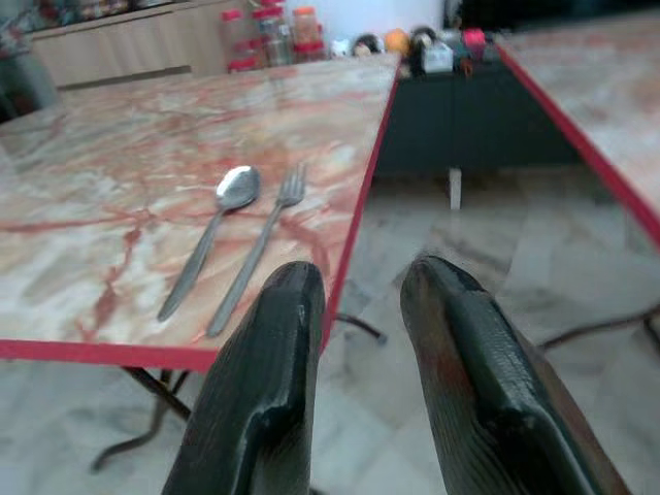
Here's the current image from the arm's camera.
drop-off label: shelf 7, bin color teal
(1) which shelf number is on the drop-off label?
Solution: shelf 7
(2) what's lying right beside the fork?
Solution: a metal spoon is lying next to the fork on the table.
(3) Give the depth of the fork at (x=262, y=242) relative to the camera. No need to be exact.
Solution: about 29cm
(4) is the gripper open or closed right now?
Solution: it's open
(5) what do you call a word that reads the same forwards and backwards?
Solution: a palindrome
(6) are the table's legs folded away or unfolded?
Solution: unfolded
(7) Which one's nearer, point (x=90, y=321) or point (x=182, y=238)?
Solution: point (x=90, y=321)
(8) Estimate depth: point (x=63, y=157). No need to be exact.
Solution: about 54cm
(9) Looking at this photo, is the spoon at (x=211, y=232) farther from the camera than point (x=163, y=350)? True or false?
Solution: true
